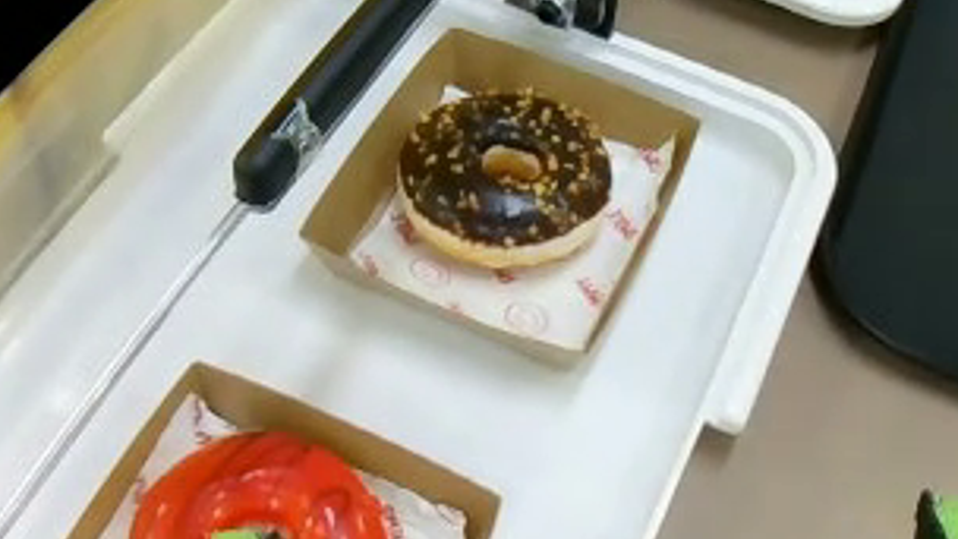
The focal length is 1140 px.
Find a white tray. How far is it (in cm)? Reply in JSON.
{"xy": [581, 449], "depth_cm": 44.6}
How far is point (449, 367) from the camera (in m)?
0.464
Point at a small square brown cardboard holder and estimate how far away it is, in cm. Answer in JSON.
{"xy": [256, 408], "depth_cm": 41.6}
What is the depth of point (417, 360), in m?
0.464
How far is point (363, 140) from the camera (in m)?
0.494
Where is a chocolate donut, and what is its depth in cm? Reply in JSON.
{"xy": [502, 165], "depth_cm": 50.0}
